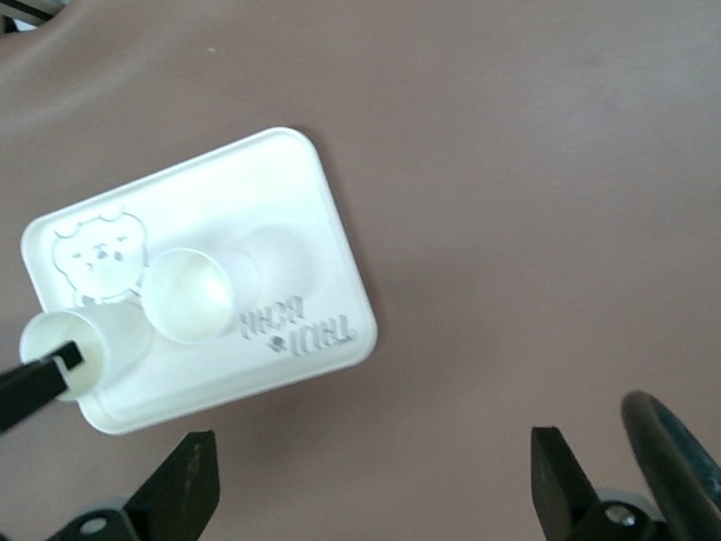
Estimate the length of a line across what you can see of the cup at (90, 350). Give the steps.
Actual size ≈ 6.7 cm
Edge pixels: (69, 309), (107, 383)
Size in the image = sqrt((107 - 69)^2 + (383 - 309)^2) = 83 px
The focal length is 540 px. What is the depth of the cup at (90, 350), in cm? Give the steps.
Distance from the camera = focal length * actual size / size in the image = 540 * 6.7 / 83 = 43.6 cm
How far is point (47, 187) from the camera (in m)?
0.509
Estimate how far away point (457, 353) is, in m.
0.476
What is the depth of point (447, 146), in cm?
45.9
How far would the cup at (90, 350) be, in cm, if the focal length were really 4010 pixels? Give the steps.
Distance from the camera = focal length * actual size / size in the image = 4010 * 6.7 / 83 = 323.7 cm
